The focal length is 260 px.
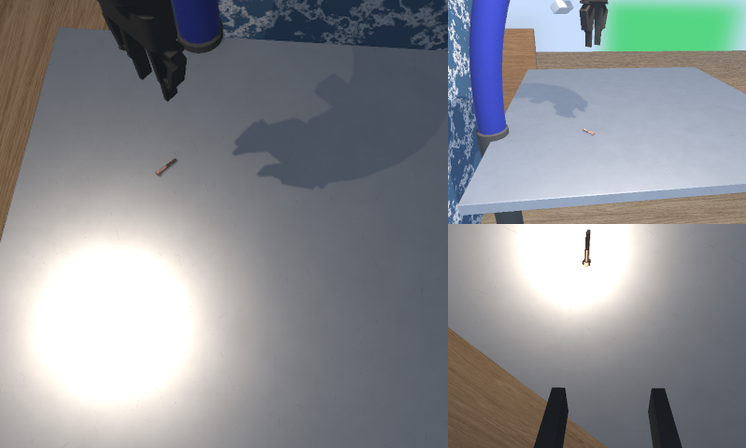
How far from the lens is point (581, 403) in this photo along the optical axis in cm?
51.2

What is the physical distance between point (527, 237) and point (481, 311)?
14.2cm

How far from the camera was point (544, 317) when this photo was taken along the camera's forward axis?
15.86 inches

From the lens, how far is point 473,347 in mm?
1272

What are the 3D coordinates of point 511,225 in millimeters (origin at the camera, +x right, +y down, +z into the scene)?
(-105, -136, 328)

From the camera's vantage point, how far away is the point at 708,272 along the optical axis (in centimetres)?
34.6

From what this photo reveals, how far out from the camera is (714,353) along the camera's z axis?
0.424 metres

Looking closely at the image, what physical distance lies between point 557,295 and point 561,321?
4.5 centimetres

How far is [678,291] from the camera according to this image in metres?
0.365

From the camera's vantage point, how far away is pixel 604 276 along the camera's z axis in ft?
1.178

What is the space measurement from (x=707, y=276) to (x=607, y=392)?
267 millimetres

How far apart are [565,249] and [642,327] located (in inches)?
6.36

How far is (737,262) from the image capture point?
13.23 inches

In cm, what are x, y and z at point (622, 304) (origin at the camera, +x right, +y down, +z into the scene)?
(3.7, -4.6, 38.2)

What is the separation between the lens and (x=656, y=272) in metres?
0.351

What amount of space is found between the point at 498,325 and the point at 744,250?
365mm

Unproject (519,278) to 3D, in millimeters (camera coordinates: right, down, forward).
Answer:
(-108, -80, 368)
